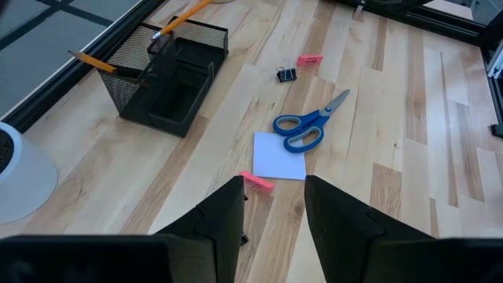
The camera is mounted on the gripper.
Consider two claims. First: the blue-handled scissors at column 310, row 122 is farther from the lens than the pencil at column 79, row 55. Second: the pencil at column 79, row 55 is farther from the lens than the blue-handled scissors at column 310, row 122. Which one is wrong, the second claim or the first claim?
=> the second claim
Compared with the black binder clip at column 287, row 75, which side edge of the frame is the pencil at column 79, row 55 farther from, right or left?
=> right
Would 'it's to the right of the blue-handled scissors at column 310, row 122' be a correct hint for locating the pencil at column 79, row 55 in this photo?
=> no
